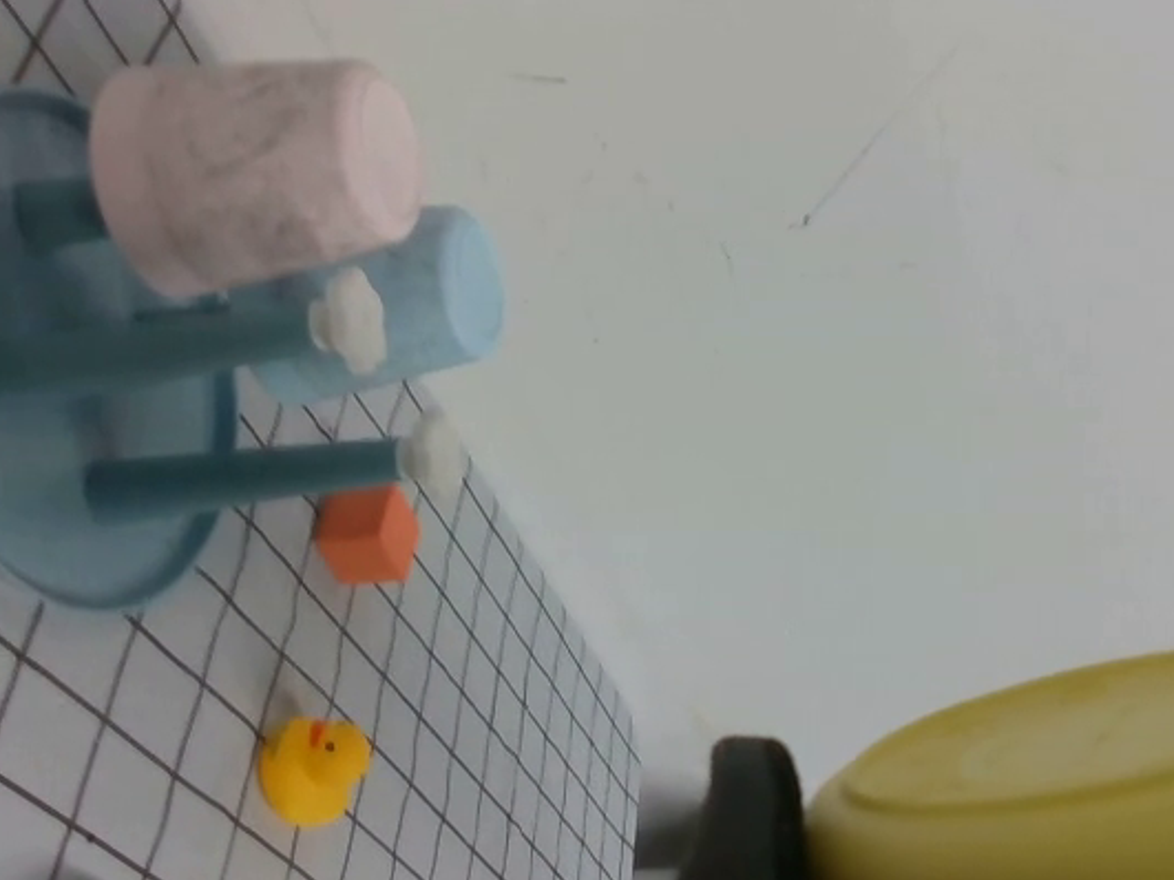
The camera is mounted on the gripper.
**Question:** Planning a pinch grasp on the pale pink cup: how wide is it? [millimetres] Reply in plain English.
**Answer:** Something like 70 millimeters.

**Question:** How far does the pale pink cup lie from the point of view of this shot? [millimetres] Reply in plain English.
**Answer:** 438 millimeters, roughly.

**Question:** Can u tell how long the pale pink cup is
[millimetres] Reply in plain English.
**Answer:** I'd put the pale pink cup at 106 millimeters.

